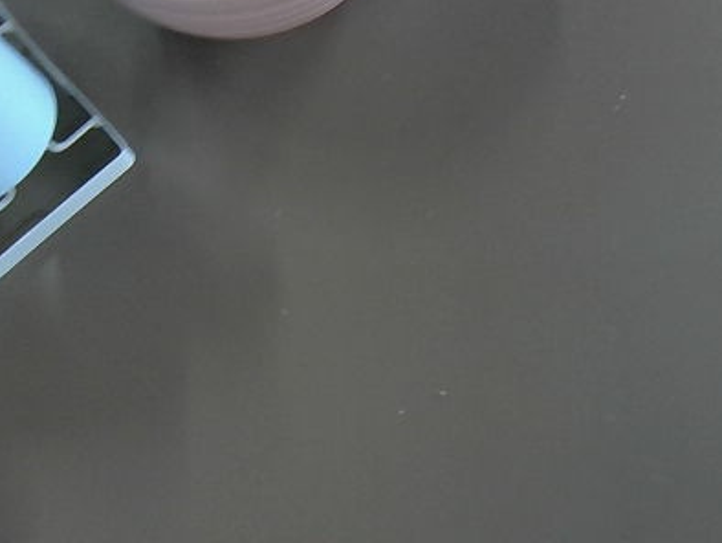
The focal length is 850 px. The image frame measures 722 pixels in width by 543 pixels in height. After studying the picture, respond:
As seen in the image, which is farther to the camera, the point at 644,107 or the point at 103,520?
the point at 644,107

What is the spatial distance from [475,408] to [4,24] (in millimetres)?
343

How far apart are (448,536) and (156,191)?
0.786ft

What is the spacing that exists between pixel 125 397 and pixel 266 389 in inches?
2.85

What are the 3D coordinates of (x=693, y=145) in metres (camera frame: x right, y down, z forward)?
(0.178, -0.068, 0.448)

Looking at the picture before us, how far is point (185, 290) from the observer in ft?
1.504

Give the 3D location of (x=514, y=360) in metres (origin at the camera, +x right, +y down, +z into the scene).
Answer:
(0.078, 0.045, 0.431)

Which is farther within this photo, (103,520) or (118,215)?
(118,215)

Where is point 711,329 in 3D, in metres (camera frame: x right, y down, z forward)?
(0.178, 0.029, 0.420)

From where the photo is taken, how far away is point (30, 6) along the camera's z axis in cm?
51.7

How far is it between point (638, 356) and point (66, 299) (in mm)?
300

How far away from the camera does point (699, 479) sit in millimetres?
404

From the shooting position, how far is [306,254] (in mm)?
458

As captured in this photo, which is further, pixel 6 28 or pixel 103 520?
pixel 6 28

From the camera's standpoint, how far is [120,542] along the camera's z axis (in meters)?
0.425

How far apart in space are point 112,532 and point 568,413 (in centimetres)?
23.4

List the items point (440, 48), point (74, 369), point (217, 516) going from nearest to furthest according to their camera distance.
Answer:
point (217, 516) < point (74, 369) < point (440, 48)

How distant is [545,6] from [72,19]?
0.272 meters

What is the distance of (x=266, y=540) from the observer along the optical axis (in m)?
0.419

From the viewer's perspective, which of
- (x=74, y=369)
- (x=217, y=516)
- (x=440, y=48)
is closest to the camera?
(x=217, y=516)

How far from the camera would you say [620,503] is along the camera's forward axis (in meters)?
0.406

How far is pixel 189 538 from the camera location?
0.423m

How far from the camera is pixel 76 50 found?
1.660 ft
